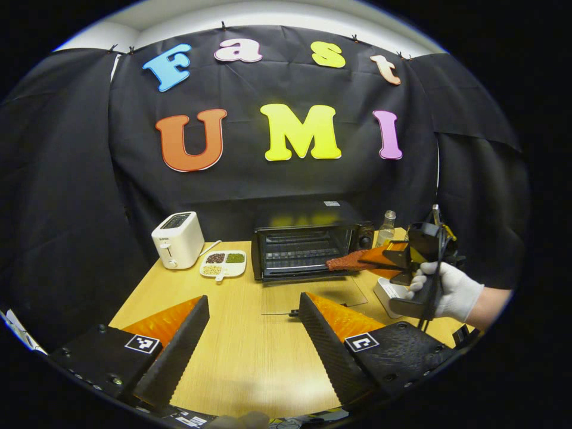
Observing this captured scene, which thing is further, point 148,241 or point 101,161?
point 148,241

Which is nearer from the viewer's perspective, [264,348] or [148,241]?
[264,348]

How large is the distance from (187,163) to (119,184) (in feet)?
1.09

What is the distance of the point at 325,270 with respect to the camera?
0.52 m

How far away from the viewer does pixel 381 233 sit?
581 mm

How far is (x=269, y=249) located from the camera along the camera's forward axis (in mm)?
600

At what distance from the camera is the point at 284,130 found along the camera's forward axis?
72.8 cm

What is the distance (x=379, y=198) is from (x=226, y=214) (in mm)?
737

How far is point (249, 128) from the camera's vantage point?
69.8 cm

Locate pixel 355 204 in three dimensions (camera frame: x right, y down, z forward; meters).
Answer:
(0.333, -0.054, 0.866)

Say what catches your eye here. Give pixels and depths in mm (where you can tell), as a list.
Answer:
- small divided plate [223, 264]: 570 mm
- white toaster [178, 239]: 508 mm
- wooden table [246, 357]: 272 mm
- electric oven [307, 248]: 610 mm
- food [349, 261]
- white glove [445, 288]

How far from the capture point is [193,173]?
698mm

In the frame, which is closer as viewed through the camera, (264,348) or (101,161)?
(264,348)

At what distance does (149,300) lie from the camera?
15.23 inches

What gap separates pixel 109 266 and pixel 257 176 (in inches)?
30.93

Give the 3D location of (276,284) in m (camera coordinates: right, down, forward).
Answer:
(-0.021, 0.226, 0.509)

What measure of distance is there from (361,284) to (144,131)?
103.1 cm

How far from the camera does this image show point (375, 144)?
0.80 metres
